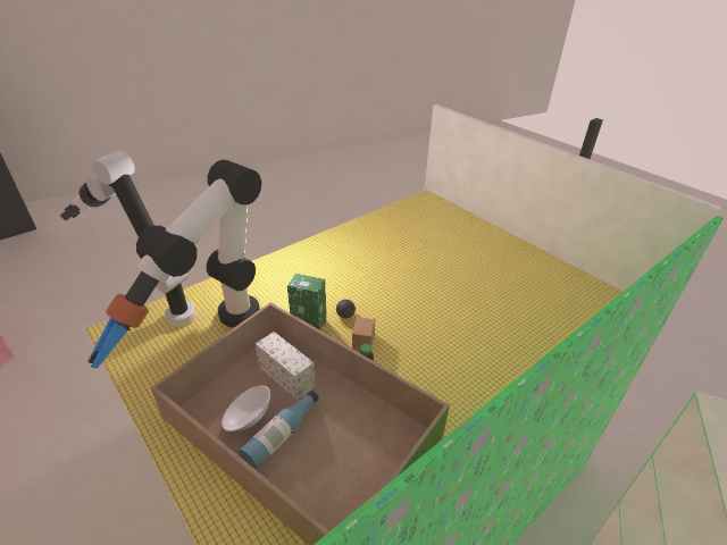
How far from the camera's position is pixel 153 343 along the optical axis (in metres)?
1.42

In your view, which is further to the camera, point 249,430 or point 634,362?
point 634,362

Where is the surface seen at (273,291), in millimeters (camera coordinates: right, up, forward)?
(-310, -64, 1623)

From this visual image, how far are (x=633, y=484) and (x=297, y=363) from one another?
49.06 inches

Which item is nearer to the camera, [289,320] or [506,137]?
[289,320]

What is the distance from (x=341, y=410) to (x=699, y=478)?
3.706ft

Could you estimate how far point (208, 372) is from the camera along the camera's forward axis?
4.199 feet

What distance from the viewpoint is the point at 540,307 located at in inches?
62.26

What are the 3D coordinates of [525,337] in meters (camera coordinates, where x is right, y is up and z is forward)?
(0.503, -0.203, 1.466)

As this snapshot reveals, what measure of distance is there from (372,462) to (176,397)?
1.727ft

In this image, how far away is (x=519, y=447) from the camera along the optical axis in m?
1.08

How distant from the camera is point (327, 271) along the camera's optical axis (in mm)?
1714

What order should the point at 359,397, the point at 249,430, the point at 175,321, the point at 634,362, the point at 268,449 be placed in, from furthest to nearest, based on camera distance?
the point at 634,362 > the point at 175,321 > the point at 359,397 > the point at 249,430 > the point at 268,449

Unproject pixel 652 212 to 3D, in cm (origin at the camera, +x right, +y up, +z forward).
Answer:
(90.4, 18.6, 147.6)

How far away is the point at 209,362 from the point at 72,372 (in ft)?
5.59

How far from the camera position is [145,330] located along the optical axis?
1461 millimetres

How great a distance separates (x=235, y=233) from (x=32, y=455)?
167.2 centimetres

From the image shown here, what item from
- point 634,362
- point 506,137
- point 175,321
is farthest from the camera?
point 506,137

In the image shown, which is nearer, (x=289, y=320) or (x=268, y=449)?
(x=268, y=449)

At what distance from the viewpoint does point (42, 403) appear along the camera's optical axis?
2.35 meters

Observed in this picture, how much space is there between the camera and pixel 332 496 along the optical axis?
105.6cm

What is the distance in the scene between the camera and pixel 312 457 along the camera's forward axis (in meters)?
1.13

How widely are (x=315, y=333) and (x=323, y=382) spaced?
0.451ft
